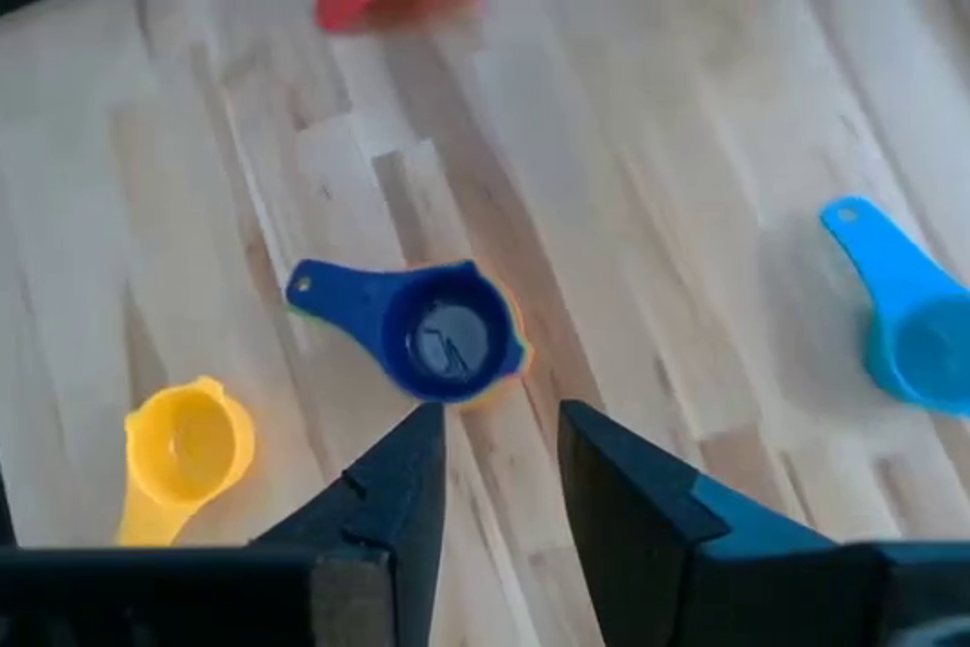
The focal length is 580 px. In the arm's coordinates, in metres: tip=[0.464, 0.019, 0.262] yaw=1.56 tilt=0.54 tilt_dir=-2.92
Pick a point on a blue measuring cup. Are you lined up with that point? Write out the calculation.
Blue measuring cup: pixel (442, 336)
Where the gripper would land: (528, 424)
Offset right in the image ~ -0.051 m
Offset up in the image ~ 0.053 m
Image right, in the arm's axes = (cos(yaw), sin(yaw)) = (cos(1.56), sin(1.56)) = (0.011, 1.000)
Image up, in the arm's axes = (-sin(yaw), cos(yaw)) = (-1.000, 0.011)
Move = offset right * image right + offset up * image up = -0.051 * (0.011, 1.000) + 0.053 * (-1.000, 0.011) = (-0.054, -0.050) m
New position = tip + move = (0.464, 0.019) + (-0.054, -0.050) = (0.410, -0.031) m
Distance to move = sqrt((-0.054)**2 + (-0.050)**2) = 0.074 m
Lined up (within 0.02 m)? 0.074 >= 0.02, so no
